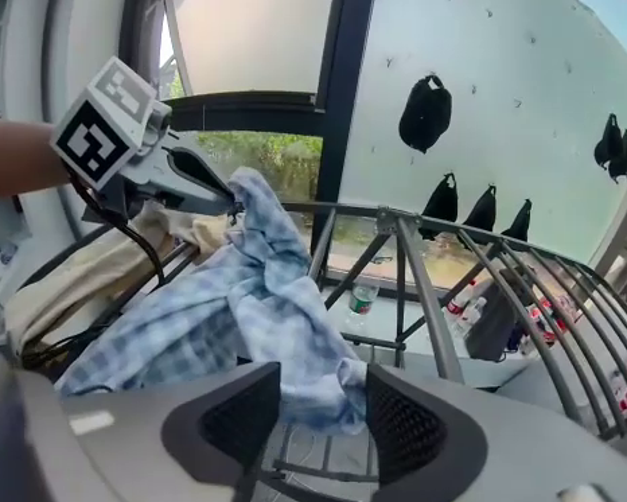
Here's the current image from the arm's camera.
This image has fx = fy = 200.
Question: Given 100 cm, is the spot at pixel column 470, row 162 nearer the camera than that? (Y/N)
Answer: Y.

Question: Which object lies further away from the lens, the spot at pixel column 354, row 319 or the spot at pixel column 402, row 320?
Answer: The spot at pixel column 354, row 319 is the farther one.

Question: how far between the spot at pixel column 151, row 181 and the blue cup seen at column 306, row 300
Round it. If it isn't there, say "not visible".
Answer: not visible

